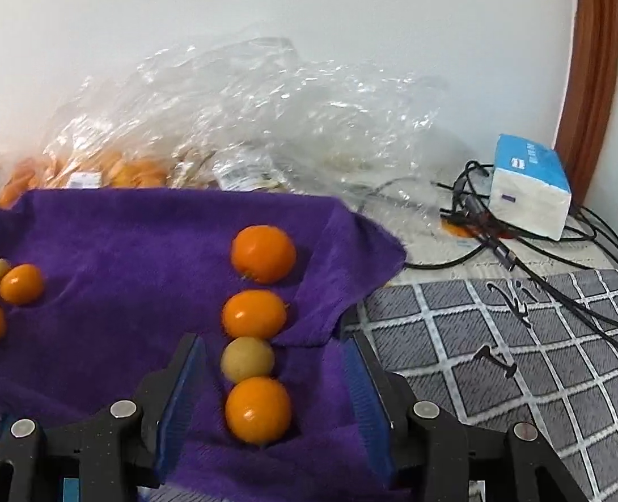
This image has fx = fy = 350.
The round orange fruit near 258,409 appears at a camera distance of 0.146 m.
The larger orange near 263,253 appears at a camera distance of 0.221 m.
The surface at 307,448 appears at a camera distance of 0.124 m.
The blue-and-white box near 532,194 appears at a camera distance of 0.291 m.
